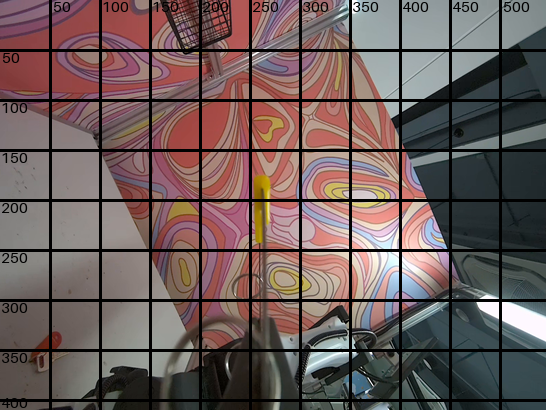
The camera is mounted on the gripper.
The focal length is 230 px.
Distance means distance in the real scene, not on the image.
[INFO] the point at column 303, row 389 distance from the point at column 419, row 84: 2321 millimeters
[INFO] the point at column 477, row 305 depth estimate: 765 millimeters
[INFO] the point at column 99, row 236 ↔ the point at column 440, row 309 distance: 1117 millimeters
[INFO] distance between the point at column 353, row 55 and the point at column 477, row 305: 875 millimeters
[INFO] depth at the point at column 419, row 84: 2035 millimeters
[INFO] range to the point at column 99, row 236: 524 millimeters
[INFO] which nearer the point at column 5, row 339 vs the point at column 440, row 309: the point at column 5, row 339
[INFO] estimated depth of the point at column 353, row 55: 831 millimeters
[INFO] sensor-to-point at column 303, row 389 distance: 654 millimeters
